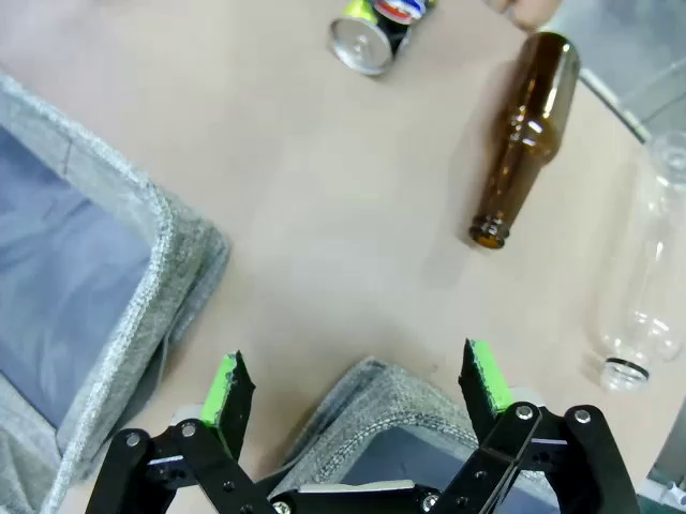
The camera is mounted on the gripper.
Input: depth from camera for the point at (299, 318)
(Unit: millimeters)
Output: Around 247mm.
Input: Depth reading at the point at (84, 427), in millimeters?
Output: Around 135mm.
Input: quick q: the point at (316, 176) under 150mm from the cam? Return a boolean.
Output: False
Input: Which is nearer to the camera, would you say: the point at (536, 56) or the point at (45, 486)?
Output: The point at (45, 486).
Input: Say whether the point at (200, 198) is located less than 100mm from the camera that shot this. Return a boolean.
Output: False
